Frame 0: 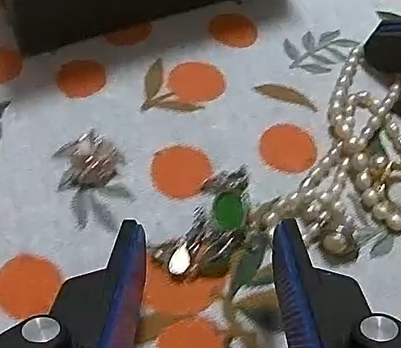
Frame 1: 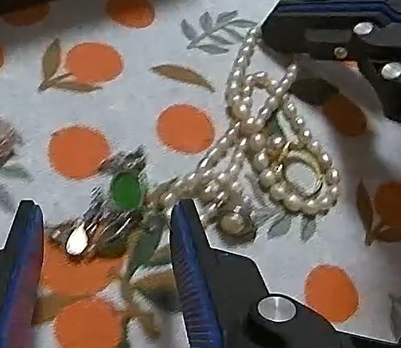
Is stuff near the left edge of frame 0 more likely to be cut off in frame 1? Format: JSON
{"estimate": "yes"}
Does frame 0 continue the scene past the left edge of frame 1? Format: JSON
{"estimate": "yes"}
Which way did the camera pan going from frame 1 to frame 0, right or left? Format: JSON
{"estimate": "left"}
